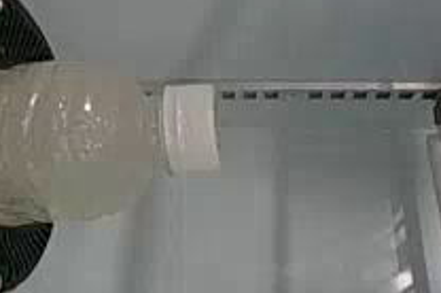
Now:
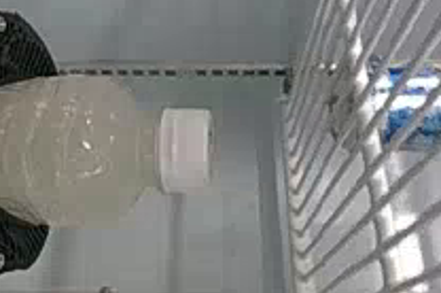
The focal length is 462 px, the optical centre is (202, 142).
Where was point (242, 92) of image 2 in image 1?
[373, 121]
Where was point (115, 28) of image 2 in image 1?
[203, 32]
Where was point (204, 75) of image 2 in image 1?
[319, 98]
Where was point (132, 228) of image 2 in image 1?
out of view
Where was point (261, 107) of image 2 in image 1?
[397, 141]
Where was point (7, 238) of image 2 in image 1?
on the gripper
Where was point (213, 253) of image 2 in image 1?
out of view
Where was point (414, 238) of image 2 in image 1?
out of view
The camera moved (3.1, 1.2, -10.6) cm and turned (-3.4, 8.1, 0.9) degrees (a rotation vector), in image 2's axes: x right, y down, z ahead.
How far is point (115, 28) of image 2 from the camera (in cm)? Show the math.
Same point in image 1: (203, 32)
Lens distortion: small
Without the rotation = (203, 32) rotated by (3.4, -8.1, -0.9) degrees = (135, 2)
Disparity in y = 2 - 28 = -26 px
Pixels from centre = 2 - 142 = -140 px
Depth = (focal length · move down - pixels from centre · move ahead) / disparity = (462 · 1.2 - (-140) · (-10.6)) / (-26) = (554.4 - 1484) / (-26) = -929.6 / (-26) = 35.8 cm
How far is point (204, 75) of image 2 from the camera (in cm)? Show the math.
Same point in image 1: (319, 98)
Lens distortion: small
Without the rotation = (319, 98) rotated by (3.4, -8.1, -0.9) degrees = (251, 70)
Disparity in x = 251 - 204 = 47 px
Pixels from centre = 251 - 202 = 49 px
Depth = (focal length · move right - pixels from centre · move ahead) / disparity = (462 · 3.1 - 49 · (-10.6)) / 47 = (1432.2 - (-519.4)) / 47 = 1951.6 / 47 = 41.5 cm
